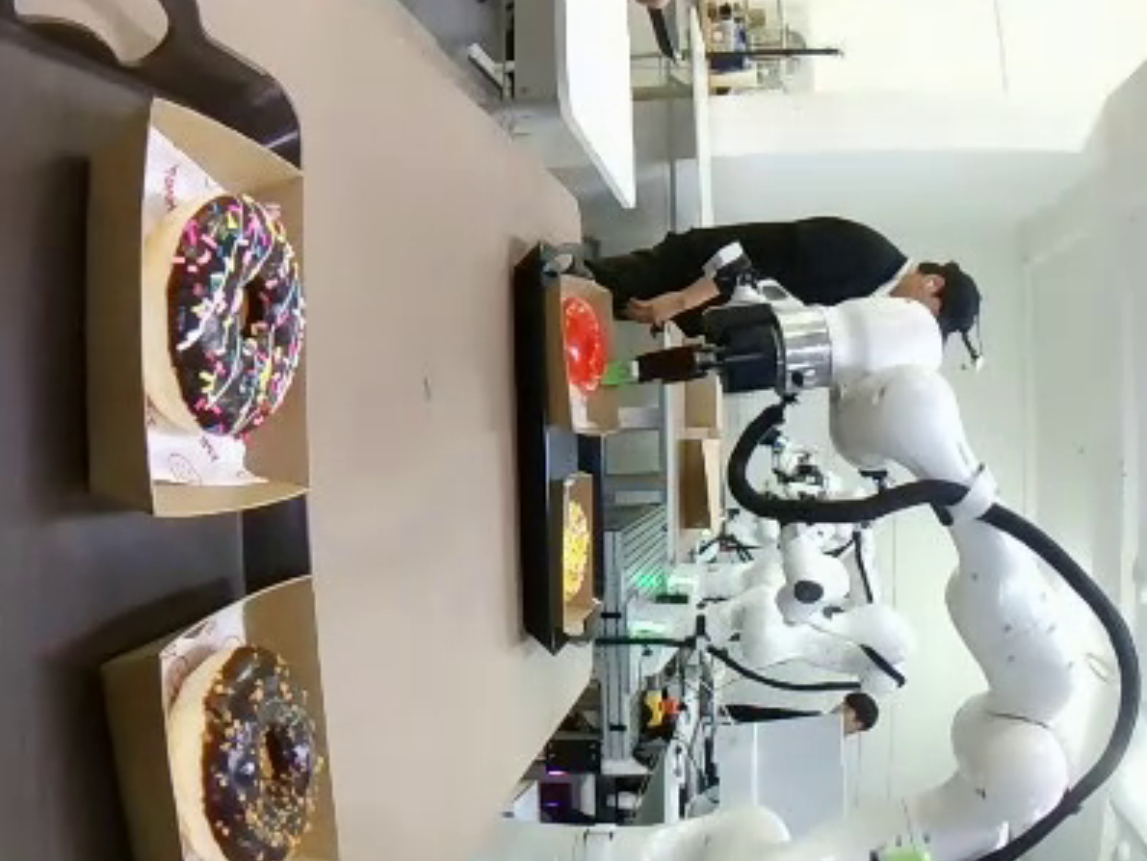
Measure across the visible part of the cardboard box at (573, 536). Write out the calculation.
True span ≈ 16.0 cm
Endpoints: (573, 475), (573, 634)
Span in pixels = 634 − 475 = 159 px
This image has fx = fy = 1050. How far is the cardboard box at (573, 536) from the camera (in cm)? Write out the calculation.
Depth = focal length × true span ÷ span in pixels = 1050 × 16.0 ÷ 159 = 105.7 cm
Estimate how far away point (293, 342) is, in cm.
41.6
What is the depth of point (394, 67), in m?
0.660
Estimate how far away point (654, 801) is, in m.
2.899
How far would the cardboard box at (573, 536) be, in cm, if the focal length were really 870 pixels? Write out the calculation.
Depth = focal length × true span ÷ span in pixels = 870 × 16.0 ÷ 159 = 87.5 cm
